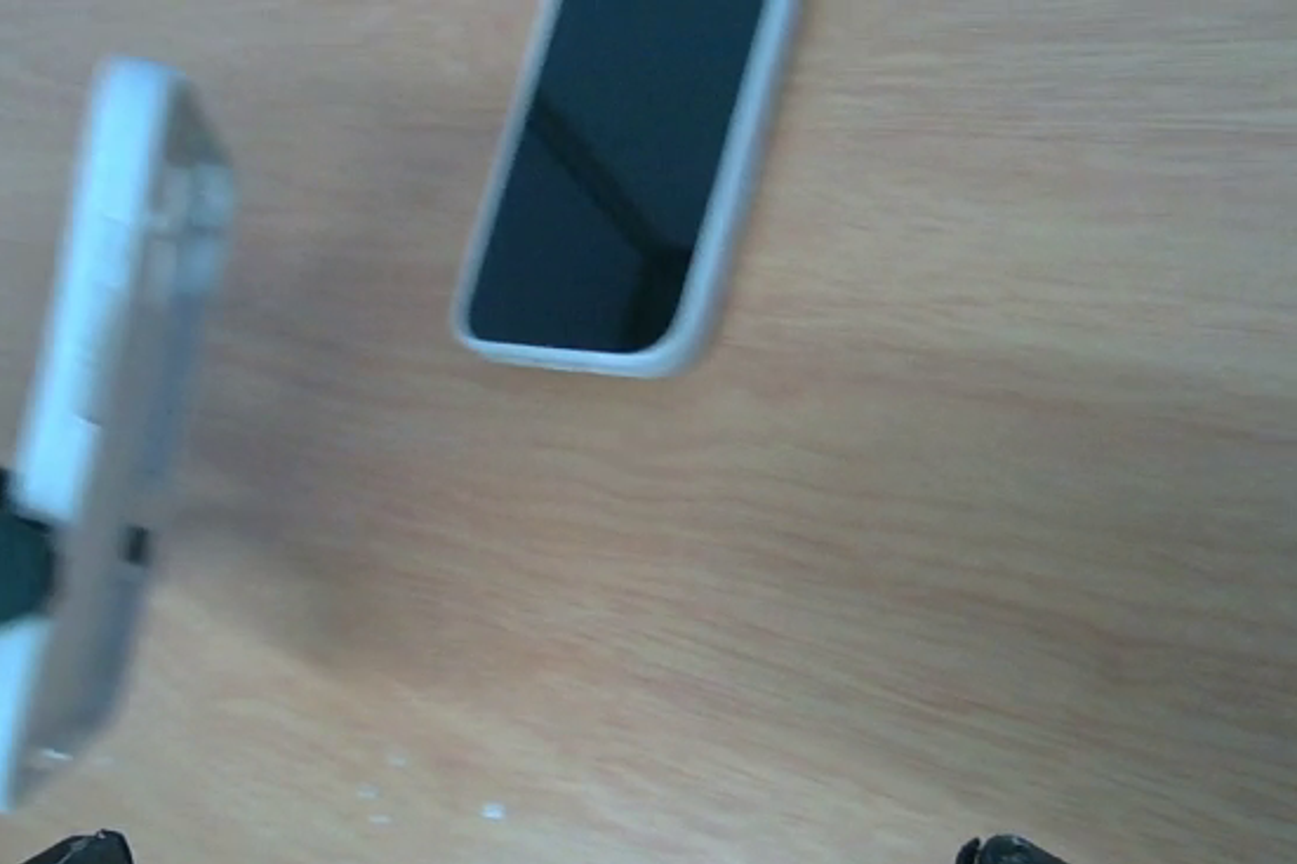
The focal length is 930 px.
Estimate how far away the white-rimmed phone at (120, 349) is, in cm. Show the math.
True span ≈ 14.6 cm
Edges: (18, 799), (183, 76)
Span in the image = √((183 − 18)² + (799 − 76)²) = 742 px
Distance from the camera = focal length × true span ÷ span in the image = 930 × 14.6 ÷ 742 = 18.3 cm
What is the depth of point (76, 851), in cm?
8.5
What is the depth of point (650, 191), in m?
0.24
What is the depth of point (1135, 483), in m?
0.18
